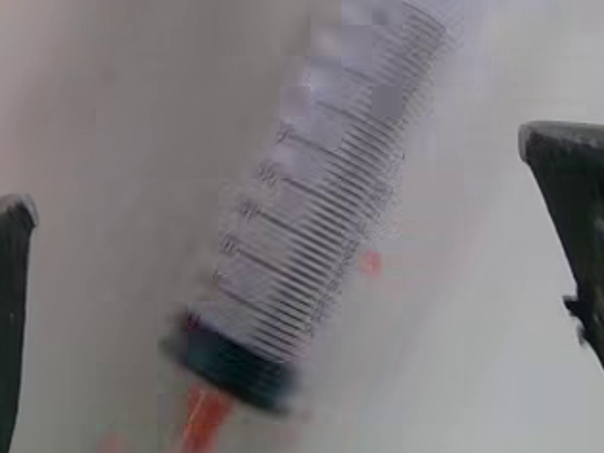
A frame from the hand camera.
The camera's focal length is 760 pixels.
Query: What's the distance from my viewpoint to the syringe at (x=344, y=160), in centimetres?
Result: It's about 17.7 cm away.
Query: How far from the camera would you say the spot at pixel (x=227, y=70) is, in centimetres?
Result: I'd say 20.6 cm.
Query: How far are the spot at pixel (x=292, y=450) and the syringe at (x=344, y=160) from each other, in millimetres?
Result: Close to 73 mm.
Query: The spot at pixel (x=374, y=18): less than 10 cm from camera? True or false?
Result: False.
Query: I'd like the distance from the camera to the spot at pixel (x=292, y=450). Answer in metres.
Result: Depth: 0.193 m.
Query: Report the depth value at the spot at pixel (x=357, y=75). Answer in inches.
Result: Roughly 7.0 in.
